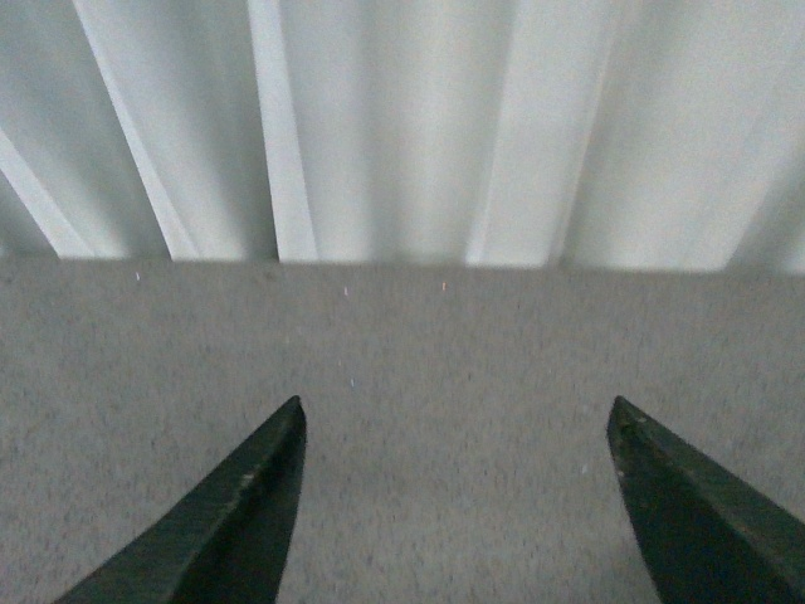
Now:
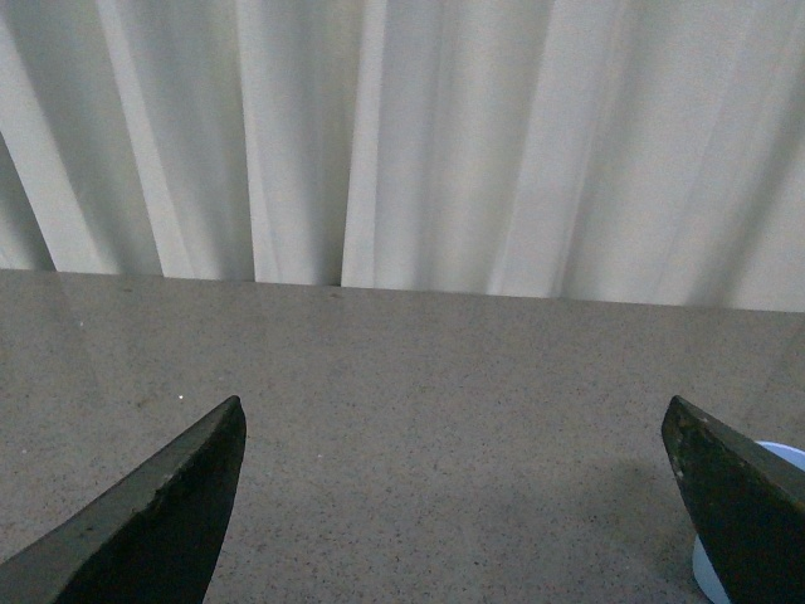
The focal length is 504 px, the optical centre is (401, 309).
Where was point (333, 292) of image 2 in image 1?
[267, 270]
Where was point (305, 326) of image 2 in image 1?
[224, 328]
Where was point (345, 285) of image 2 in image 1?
[283, 258]
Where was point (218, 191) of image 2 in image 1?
[97, 145]
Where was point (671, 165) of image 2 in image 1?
[728, 83]
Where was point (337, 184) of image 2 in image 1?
[252, 128]
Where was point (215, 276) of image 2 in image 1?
[121, 253]
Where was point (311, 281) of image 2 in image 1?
[240, 254]
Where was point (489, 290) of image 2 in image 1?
[469, 257]
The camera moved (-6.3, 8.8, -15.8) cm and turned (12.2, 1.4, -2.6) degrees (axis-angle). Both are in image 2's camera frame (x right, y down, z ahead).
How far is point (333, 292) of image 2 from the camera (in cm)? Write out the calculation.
Same point in image 1: (267, 270)
Lens distortion: small
Without the rotation = (267, 270) rotated by (-12.2, -1.4, 2.6) degrees = (252, 371)
Disparity in x = 252 - 333 = -81 px
Pixels from centre = 252 - 401 = -149 px
Depth = (focal length * move right - pixels from centre * move ahead) / disparity = (504 * (-6.3) - (-149) * (-15.8)) / (-81) = (-3175.2 - 2354.2) / (-81) = -5529.4 / (-81) = 68.3 cm
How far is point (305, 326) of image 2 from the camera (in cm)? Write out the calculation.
Same point in image 1: (224, 328)
Lens distortion: small
Without the rotation = (224, 328) rotated by (-12.2, -1.4, 2.6) degrees = (201, 430)
Disparity in x = 201 - 305 = -104 px
Pixels from centre = 201 - 401 = -200 px
Depth = (focal length * move right - pixels from centre * move ahead) / disparity = (504 * (-6.3) - (-200) * (-15.8)) / (-104) = (-3175.2 - 3160) / (-104) = -6335.2 / (-104) = 60.9 cm
